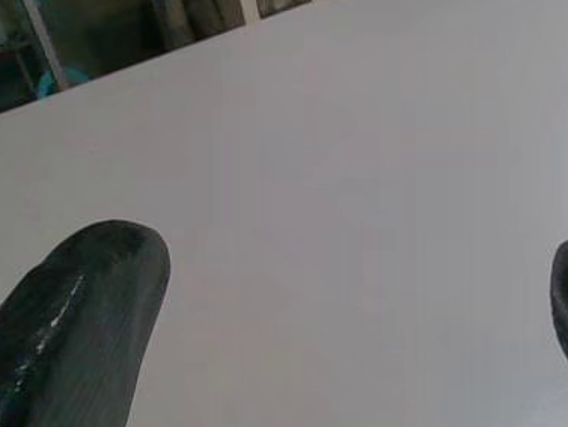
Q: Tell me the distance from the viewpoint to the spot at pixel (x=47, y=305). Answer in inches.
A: 2.8 in.
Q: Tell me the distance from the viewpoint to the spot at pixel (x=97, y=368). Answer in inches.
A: 3.0 in.
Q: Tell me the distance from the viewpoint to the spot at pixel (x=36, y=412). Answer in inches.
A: 2.5 in.
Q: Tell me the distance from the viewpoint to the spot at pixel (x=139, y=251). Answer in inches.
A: 3.7 in.
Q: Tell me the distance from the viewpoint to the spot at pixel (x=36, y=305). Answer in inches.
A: 2.8 in.
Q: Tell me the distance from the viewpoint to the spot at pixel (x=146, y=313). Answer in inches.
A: 3.9 in.
